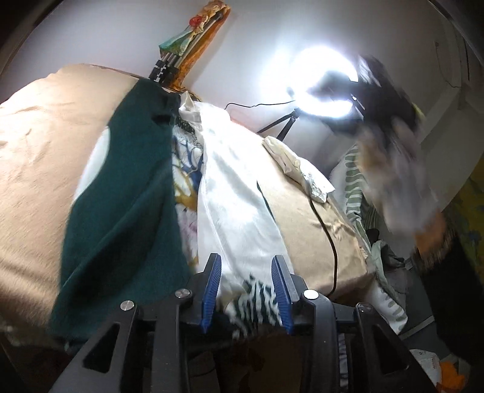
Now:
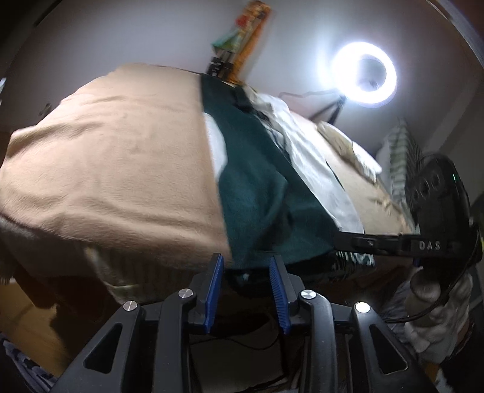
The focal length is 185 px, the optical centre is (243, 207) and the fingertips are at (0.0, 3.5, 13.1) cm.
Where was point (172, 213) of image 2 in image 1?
[16, 259]
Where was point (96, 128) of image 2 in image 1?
[0, 148]
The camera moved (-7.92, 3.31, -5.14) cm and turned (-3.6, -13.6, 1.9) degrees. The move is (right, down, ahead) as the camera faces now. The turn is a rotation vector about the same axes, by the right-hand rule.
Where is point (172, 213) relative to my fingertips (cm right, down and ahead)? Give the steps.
Same point in image 1: (16, 259)
Lens distortion: too large to triangulate
Depth ≈ 13.8 cm
Right of the camera ≈ -5.6 cm
Down from the camera ≈ 0.5 cm
Offset = (right, down, depth) - fingertips = (-5.6, 0.5, 13.8) - (0.0, 3.5, 13.1) = (-5.6, -3.0, 0.7) cm
Is that point where the fingertips would close? no
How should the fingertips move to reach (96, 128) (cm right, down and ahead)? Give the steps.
Same point in image 1: (0, 148)
Lens distortion: too large to triangulate
Depth ≈ 15.8 cm
Right of the camera ≈ -18.2 cm
Down from the camera ≈ -9.7 cm
Offset = (right, down, depth) - fingertips = (-18.2, -9.7, 15.8) - (0.0, 3.5, 13.1) = (-18.2, -13.2, 2.7) cm
Is that point where the fingertips would close? no
